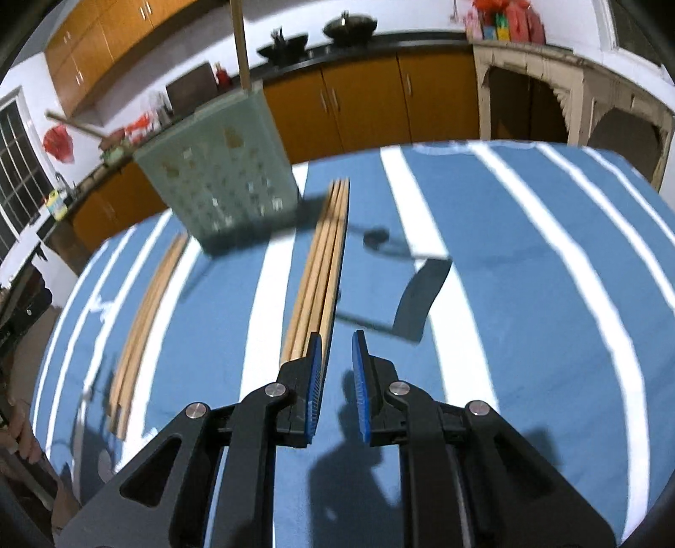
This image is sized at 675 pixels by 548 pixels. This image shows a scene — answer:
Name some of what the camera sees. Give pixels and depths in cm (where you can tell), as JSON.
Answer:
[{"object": "green perforated utensil holder", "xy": [219, 189], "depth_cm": 22.2}, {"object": "slanted stick", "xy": [71, 123]}, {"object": "dark spatula-like utensil", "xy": [415, 295], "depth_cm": 18.0}, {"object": "tall wooden handle", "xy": [242, 42]}]

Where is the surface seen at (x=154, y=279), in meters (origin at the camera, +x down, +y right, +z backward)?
(0.007, -0.239, -0.280)

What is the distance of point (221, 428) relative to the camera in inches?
2.56

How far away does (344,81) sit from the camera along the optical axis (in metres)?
1.04

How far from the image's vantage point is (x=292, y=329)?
0.18 metres

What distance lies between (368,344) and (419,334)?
34 mm

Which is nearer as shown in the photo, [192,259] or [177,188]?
[177,188]

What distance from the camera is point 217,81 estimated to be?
137.3cm

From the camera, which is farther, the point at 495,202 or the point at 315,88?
the point at 315,88

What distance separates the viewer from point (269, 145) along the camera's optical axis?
20.0 centimetres

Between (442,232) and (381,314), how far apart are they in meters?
0.10

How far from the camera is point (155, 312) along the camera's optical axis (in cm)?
23.6

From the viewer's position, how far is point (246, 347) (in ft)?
0.60

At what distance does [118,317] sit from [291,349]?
277 mm

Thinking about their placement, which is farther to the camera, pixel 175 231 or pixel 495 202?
pixel 175 231

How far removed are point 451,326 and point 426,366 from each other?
0.03m

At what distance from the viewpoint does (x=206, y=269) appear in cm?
26.2

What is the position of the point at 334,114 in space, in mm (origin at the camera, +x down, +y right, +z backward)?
(-836, -13, -1183)
